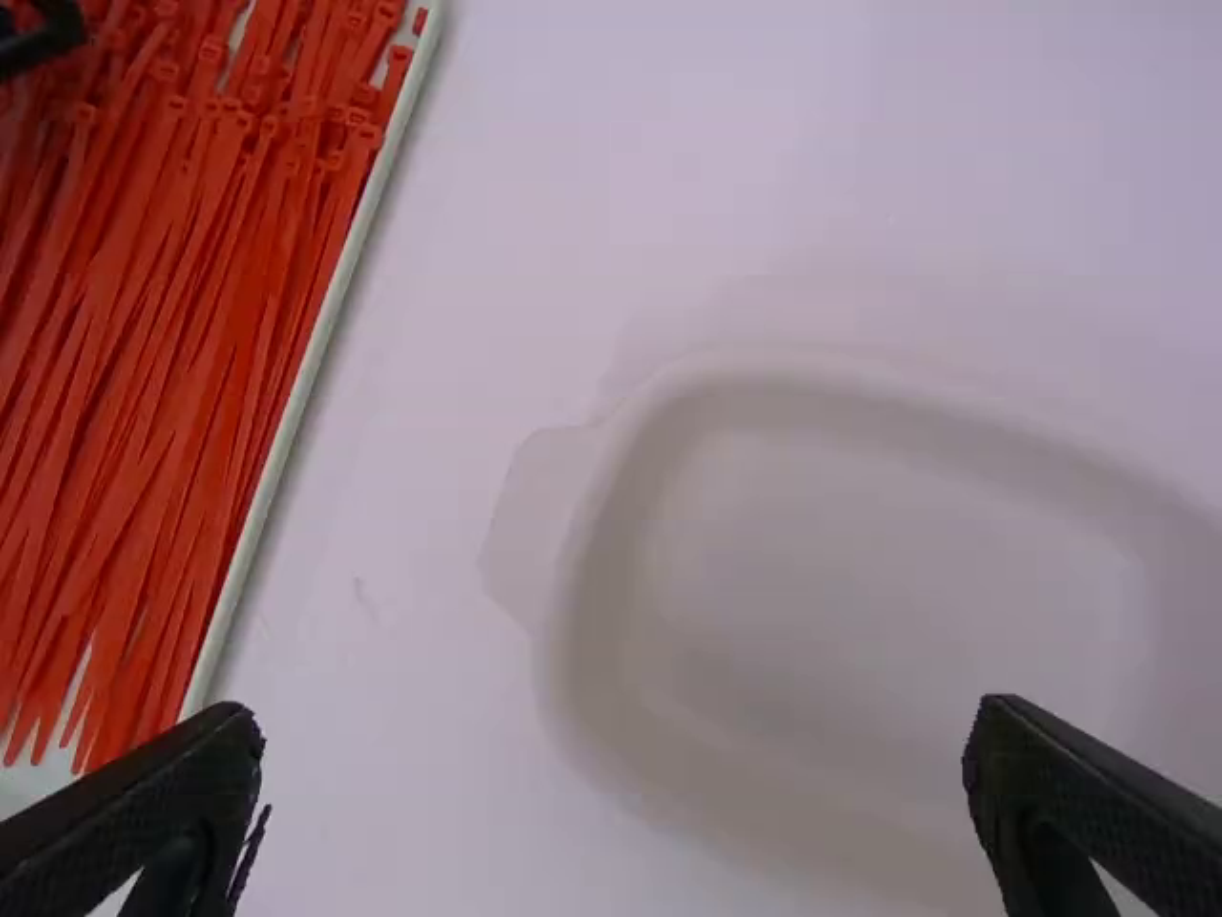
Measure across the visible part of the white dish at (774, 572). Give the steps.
True size: about 20.4 cm
Edges: (494, 522), (1182, 719)
Size in the image = sqrt((1182 - 494)^2 + (719 - 522)^2) = 716 px
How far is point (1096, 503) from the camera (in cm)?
21.8
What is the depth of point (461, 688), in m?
0.259
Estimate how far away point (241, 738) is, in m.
0.092
